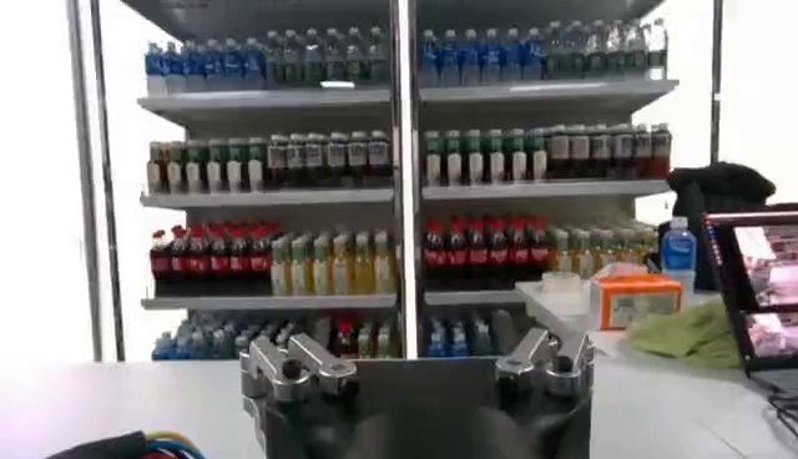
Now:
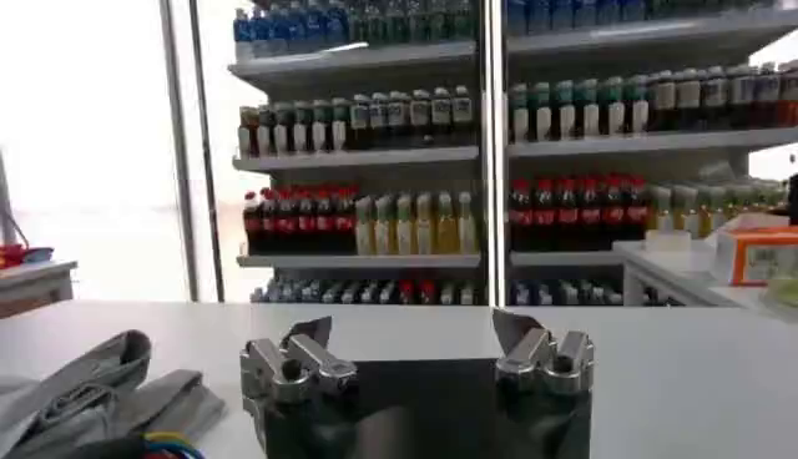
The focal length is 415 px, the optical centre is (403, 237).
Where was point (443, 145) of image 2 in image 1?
[359, 186]
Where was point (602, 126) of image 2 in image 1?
[507, 173]
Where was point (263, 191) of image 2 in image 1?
[174, 229]
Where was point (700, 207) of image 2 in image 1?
[594, 248]
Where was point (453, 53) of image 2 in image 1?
[370, 99]
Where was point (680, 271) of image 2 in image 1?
[561, 315]
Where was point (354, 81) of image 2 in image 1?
[272, 121]
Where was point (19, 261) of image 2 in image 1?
out of view
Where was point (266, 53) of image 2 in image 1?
[180, 88]
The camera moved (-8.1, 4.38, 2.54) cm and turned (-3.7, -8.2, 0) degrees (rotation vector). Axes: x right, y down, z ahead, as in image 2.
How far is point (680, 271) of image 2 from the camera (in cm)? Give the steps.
Same point in image 1: (561, 315)
Lens distortion: small
Corrected for the turn = (561, 315) rotated by (3.7, 8.2, 0) degrees = (631, 292)
Shift in x = 631 - 680 = -49 px
Pixels from centre = 631 - 403 = 228 px
Depth = (focal length * move right - pixels from centre * move ahead) / shift = (415 * (-8.1) - 228 * 2.54) / (-49) = (-3361.5 - 579.12) / (-49) = -3940.62 / (-49) = 80.4 cm
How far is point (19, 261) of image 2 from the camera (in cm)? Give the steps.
Same point in image 1: out of view, so can't triangulate
Depth ≈ 123.1 cm
